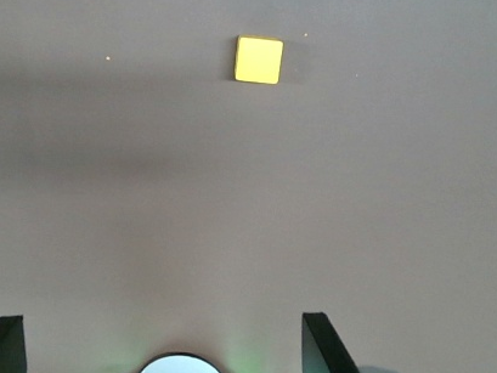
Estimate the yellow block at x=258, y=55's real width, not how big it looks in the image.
I'd say 52 mm.

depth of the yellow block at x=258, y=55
It's 542 mm away.

